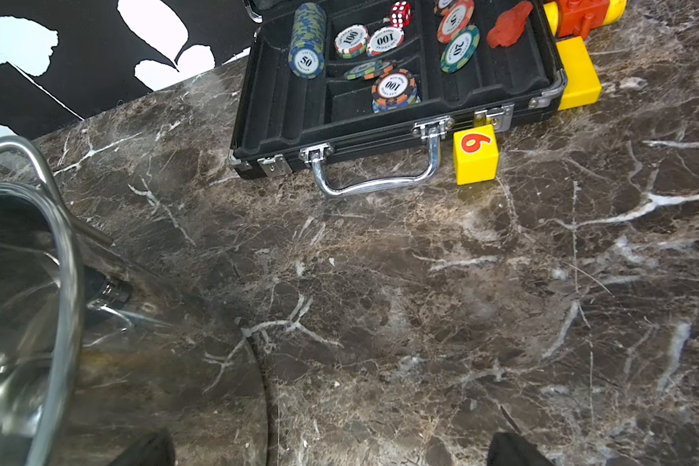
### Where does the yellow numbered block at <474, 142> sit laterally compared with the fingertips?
Probably 0.106 m to the right.

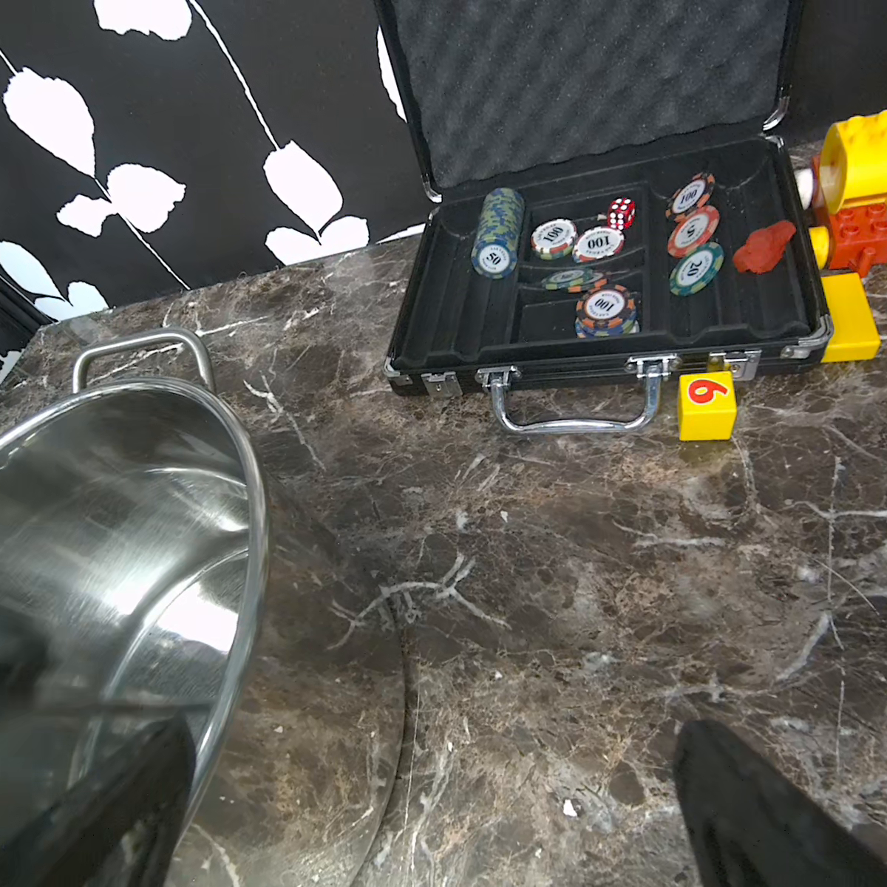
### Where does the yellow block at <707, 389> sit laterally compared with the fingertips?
Probably 0.161 m to the right.

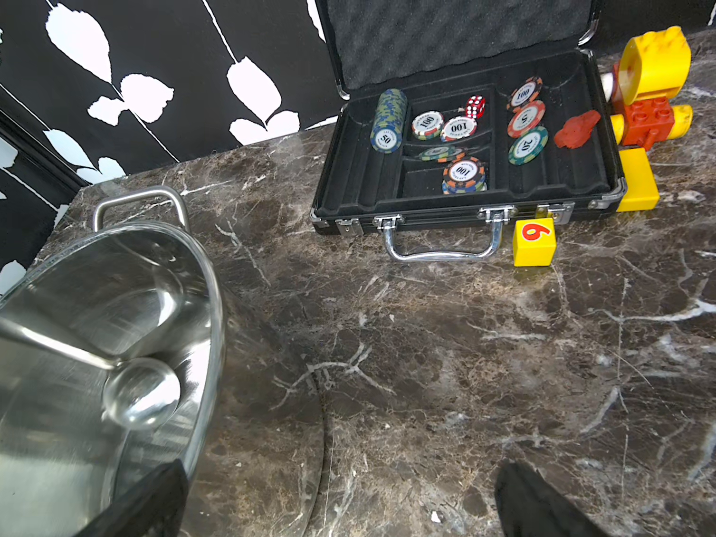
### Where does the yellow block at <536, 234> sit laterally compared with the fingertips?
Probably 0.162 m to the right.

